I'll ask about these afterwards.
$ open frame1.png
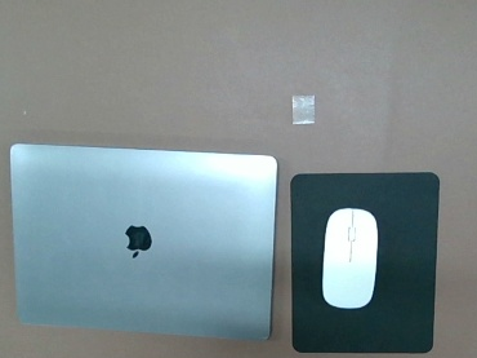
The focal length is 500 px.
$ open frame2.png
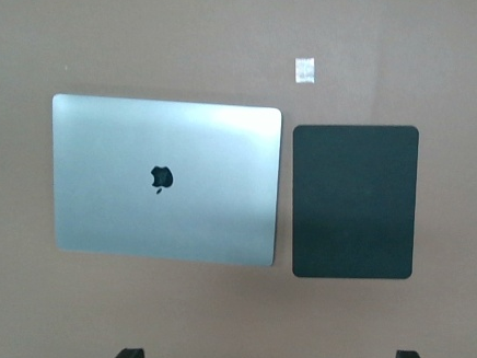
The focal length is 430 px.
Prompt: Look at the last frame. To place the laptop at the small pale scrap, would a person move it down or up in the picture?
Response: up

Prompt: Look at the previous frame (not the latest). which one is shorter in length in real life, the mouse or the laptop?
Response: the mouse

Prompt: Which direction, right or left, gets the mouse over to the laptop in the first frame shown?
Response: left

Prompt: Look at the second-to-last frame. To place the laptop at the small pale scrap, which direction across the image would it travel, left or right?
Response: right

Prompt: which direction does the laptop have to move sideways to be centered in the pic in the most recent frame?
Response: right

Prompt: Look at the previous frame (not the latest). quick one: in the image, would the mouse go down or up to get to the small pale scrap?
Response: up

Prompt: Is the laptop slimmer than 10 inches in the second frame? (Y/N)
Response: Y

